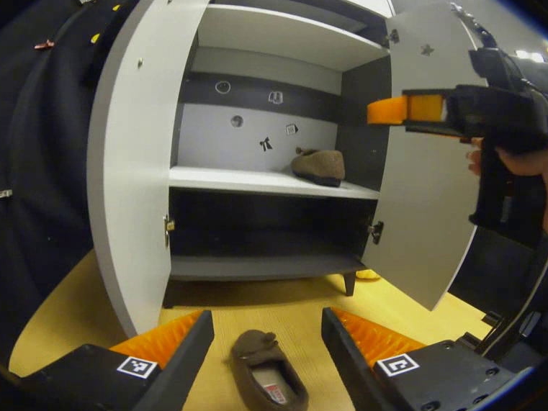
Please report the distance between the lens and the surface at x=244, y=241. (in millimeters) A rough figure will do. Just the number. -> 608
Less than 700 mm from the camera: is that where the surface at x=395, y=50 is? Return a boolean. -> true
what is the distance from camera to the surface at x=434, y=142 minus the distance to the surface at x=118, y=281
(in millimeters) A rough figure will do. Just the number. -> 185
